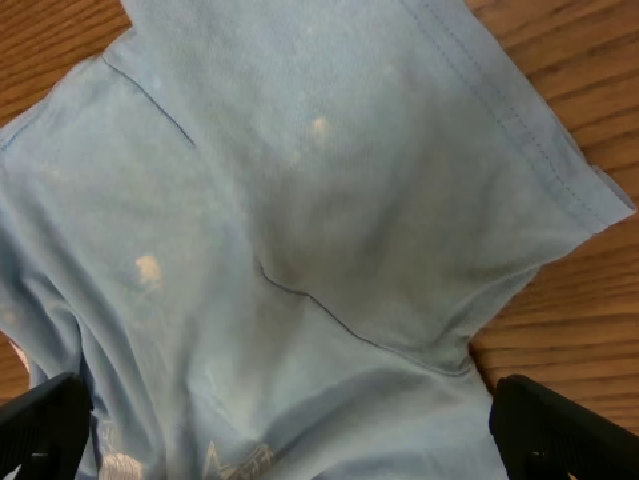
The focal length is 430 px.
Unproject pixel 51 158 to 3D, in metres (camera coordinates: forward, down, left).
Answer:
(0.201, -0.040, 0.131)

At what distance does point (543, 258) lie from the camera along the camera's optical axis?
0.172 meters

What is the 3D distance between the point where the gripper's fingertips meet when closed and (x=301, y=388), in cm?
12.4

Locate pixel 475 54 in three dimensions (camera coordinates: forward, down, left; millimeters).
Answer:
(155, -66, -55)

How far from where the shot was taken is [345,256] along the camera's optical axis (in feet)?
0.616

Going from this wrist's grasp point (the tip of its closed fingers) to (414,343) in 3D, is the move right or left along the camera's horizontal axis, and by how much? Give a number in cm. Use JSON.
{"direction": "right", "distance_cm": 4.8}

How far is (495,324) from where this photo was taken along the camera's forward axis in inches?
7.26

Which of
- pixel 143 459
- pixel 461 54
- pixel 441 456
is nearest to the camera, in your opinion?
pixel 461 54

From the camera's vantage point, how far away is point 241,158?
183 millimetres

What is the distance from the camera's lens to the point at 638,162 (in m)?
0.156

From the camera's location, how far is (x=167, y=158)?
0.190 meters

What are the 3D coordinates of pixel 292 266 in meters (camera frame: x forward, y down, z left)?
(0.194, 0.012, 0.013)

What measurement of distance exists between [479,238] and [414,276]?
30 mm

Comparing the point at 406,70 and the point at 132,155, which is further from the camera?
the point at 132,155

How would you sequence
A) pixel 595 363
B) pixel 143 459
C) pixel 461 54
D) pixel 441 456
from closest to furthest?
pixel 461 54, pixel 595 363, pixel 441 456, pixel 143 459

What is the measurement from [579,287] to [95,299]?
8.88 inches

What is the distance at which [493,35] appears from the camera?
15.2 cm

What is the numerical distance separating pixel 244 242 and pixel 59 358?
0.458 ft

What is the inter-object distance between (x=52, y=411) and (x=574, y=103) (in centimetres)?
17.7

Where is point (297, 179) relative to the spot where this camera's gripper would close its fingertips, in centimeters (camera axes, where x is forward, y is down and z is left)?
(8.7, -6.0, 0.3)

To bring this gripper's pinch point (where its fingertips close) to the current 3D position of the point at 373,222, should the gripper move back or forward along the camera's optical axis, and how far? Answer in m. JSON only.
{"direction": "forward", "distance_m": 0.086}

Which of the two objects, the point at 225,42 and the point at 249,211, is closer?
the point at 225,42

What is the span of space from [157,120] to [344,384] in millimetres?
148

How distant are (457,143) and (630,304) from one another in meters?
0.090

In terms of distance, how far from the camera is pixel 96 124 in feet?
0.628

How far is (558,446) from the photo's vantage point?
76mm

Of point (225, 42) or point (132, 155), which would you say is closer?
point (225, 42)
